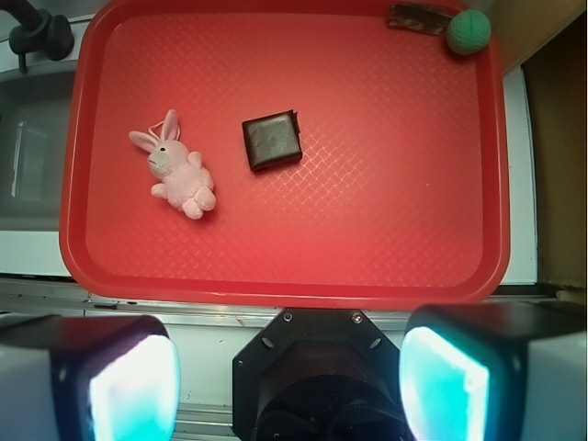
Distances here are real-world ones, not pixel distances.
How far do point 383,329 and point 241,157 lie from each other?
0.21 m

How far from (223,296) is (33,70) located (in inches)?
13.09

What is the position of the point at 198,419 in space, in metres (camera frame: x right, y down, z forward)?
(-0.076, 0.184, 0.276)

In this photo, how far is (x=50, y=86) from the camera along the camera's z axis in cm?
30.8

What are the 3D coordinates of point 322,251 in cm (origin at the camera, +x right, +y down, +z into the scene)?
(3.9, 2.4, 28.1)

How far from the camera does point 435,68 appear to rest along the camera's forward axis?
291 mm

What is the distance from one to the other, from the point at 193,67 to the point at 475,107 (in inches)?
11.21

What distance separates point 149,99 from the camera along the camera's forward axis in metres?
0.30

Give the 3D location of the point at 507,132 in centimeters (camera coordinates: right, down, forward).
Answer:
(22.6, -9.1, 28.3)

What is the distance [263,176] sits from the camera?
289mm

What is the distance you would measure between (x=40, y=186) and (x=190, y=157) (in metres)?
0.17

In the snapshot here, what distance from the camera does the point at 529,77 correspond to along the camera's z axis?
0.28 m

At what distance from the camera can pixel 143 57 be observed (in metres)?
0.30

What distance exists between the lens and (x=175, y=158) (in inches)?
10.43

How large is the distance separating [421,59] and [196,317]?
336 millimetres

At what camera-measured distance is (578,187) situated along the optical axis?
0.763 ft

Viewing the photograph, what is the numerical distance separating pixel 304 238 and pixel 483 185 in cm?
17.8

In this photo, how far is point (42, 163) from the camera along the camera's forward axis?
0.993 ft
